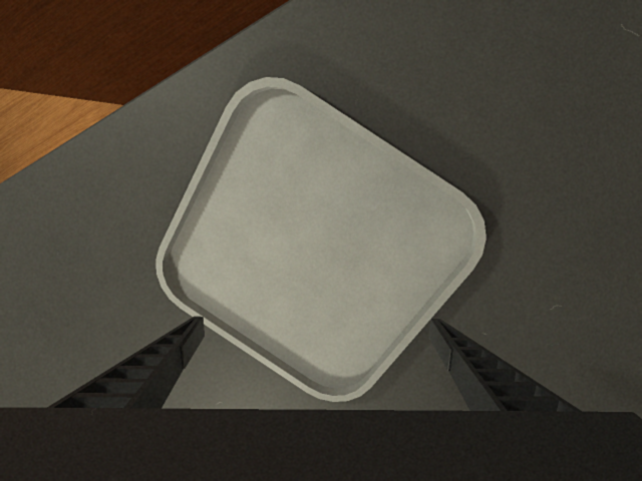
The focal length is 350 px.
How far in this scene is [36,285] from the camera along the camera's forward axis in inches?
13.44

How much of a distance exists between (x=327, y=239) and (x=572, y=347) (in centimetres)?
19.8

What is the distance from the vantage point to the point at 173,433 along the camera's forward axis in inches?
2.76

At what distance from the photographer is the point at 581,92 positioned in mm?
218

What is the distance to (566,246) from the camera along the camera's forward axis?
9.57 inches

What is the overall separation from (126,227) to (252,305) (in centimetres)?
12.8

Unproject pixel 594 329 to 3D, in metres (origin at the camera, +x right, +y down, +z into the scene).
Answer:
(0.198, 0.064, 0.254)

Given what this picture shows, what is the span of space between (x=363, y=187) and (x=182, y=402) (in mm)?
275

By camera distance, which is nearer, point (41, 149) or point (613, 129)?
point (613, 129)

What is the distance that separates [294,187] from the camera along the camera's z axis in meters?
0.265

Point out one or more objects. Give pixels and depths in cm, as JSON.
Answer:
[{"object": "tray", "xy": [315, 241], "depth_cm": 27.3}]

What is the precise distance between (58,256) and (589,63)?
439 mm

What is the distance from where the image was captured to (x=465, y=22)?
0.719 ft

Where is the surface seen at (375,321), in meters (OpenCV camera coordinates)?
(0.044, 0.065, 0.282)

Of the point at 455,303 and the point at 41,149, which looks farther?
the point at 41,149

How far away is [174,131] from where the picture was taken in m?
0.274

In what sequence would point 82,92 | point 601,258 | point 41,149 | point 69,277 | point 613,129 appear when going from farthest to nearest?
point 41,149 → point 82,92 → point 69,277 → point 601,258 → point 613,129

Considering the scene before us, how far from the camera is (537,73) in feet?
0.720
